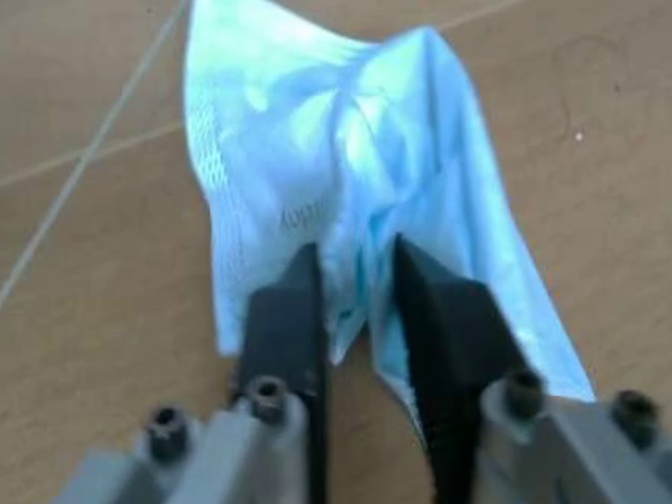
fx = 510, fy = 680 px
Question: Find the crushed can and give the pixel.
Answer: no crushed can visible

